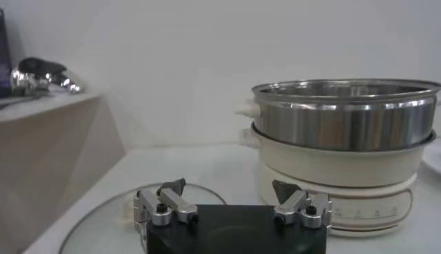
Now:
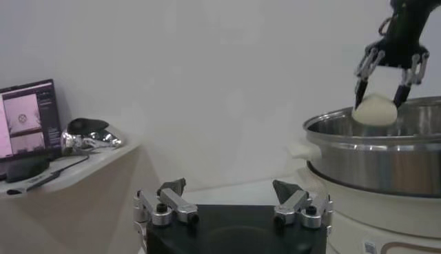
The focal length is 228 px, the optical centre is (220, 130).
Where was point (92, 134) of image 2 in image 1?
[48, 76]
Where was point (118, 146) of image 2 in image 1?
[76, 93]
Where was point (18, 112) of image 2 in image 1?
out of view
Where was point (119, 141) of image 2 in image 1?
[77, 88]
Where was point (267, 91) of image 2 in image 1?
[236, 57]
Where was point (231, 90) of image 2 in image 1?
[201, 51]
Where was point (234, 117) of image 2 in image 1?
[200, 79]
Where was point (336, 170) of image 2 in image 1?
[274, 126]
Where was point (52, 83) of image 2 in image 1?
[2, 15]
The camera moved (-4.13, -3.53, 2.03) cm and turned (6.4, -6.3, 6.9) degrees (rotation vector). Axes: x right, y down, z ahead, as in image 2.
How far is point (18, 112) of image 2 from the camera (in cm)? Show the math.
Match in image 1: out of view, so can't triangulate
Depth ≈ 77.7 cm
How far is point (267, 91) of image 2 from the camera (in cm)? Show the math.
Match in image 1: (236, 57)
Lens distortion: small
Corrected for the turn = (236, 57) rotated by (-6.4, 6.3, -6.9) degrees = (253, 81)
Shift in x = 253 - 267 = -14 px
Pixels from centre = 253 - 220 = 33 px
Depth = (focal length * move right - pixels from centre * move ahead) / shift = (228 * (-4.13) - 33 * 2.03) / (-14) = (-941.64 - 66.99) / (-14) = -1008.63 / (-14) = 72.0 cm
